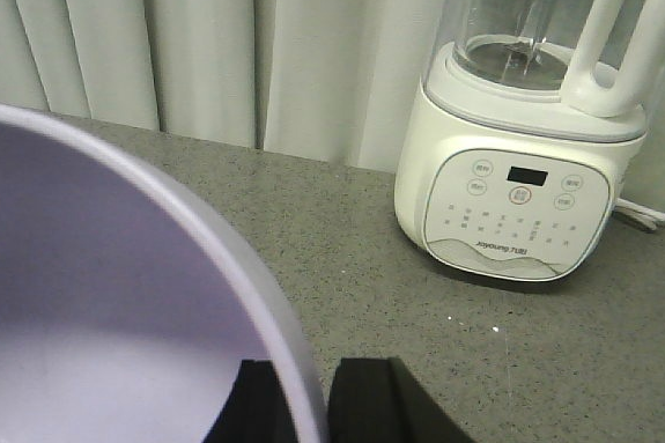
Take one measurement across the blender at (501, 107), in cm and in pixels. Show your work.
Real size ≈ 19.2 cm
Opposite edges: (421, 83), (638, 149)
Size in the image = sqrt((638 - 421)^2 + (149 - 83)^2) = 227 px
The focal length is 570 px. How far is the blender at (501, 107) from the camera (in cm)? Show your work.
Distance from the camera = focal length * real size / size in the image = 570 * 19.2 / 227 = 48.2 cm
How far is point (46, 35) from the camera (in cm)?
70.7
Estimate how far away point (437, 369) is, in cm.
48.7
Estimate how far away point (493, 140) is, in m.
0.476
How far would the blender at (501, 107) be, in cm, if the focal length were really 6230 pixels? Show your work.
Distance from the camera = focal length * real size / size in the image = 6230 * 19.2 / 227 = 526.9 cm
